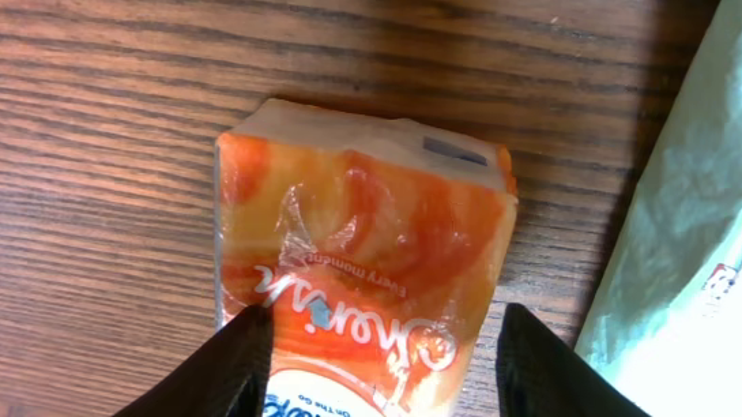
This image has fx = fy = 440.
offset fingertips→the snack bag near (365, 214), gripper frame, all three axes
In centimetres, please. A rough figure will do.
left by 0 cm; up by 3 cm; back by 0 cm
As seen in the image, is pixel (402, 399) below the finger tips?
yes
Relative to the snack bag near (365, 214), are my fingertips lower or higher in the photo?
lower
